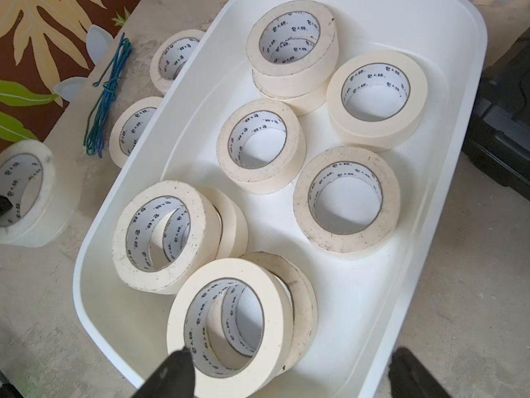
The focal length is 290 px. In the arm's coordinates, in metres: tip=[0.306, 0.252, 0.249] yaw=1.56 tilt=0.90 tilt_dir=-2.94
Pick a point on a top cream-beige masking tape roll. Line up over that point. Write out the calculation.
Top cream-beige masking tape roll: at (293, 40)
Spot straight below the gripper: (344, 346)
Offset right in the image ≈ -0.044 m
Offset up in the image ≈ 0.368 m
Image right, in the arm's axes = (cos(yaw), sin(yaw)) = (cos(1.56), sin(1.56)) = (0.011, 1.000)
Image up, in the arm's axes = (-sin(yaw), cos(yaw)) = (-1.000, 0.011)
Move = offset right × image right + offset up × image up = -0.044 × (0.011, 1.000) + 0.368 × (-1.000, 0.011) = (-0.368, -0.040) m
Goal = tip + move = (0.306, 0.252) + (-0.368, -0.040) = (-0.062, 0.212) m
Length of the move = √((-0.368)² + (-0.040)²) = 0.370 m
Lined up before moving (within 0.02 m)? 0.370 ≥ 0.02, so no
